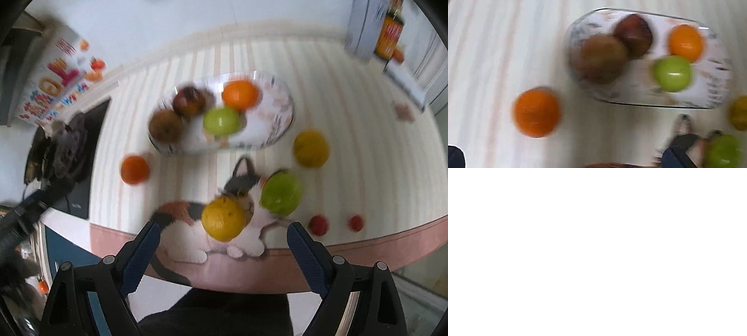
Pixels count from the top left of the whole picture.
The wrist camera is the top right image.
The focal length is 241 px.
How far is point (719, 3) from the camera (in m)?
0.42
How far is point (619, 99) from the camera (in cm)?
32.0
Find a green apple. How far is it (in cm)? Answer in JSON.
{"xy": [673, 73], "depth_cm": 29.9}
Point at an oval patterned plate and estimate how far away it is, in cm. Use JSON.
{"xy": [713, 85], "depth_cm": 33.4}
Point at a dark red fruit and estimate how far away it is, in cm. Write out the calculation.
Pixel: (635, 34)
Endpoints: (622, 18), (648, 52)
Span in the image = √((648 - 622)² + (52 - 18)²) = 43 px
Physical span ≈ 5.8 cm
Distance = focal length · physical span / span in the image = 241 · 5.8 / 43 = 32.5 cm
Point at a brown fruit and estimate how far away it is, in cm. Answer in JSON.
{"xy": [604, 58], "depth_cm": 29.1}
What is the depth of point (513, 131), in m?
0.33
